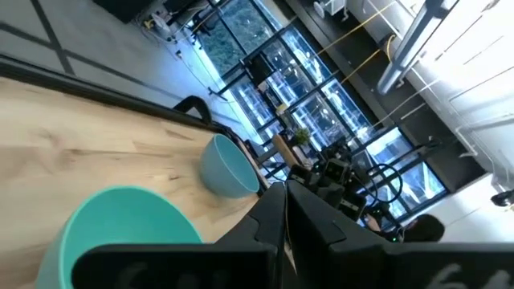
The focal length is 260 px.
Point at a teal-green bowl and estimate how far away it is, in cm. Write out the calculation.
Position in the image: (125, 216)
Endpoints: (45, 254), (175, 208)
Span in pixels = sqrt((175 - 45)^2 + (254 - 208)^2) = 138 px
True span ≈ 12.1 cm
Depth = focal length * true span / span in pixels = 260 * 12.1 / 138 = 22.8 cm
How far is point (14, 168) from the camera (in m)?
0.238
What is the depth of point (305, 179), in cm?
62.0
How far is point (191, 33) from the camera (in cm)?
481.5
